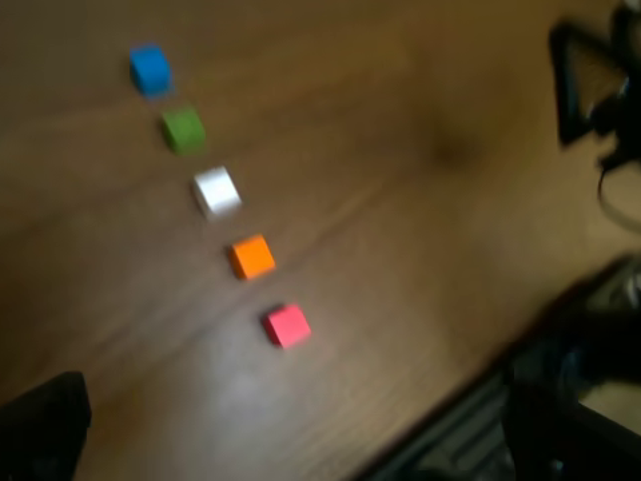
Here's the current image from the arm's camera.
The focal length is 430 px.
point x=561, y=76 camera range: 30cm
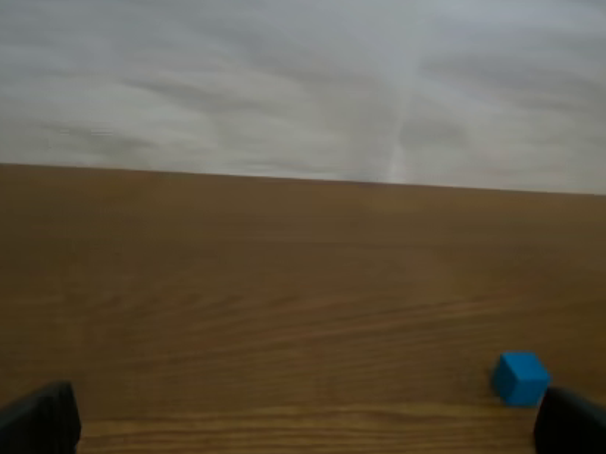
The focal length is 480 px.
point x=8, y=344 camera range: 33cm
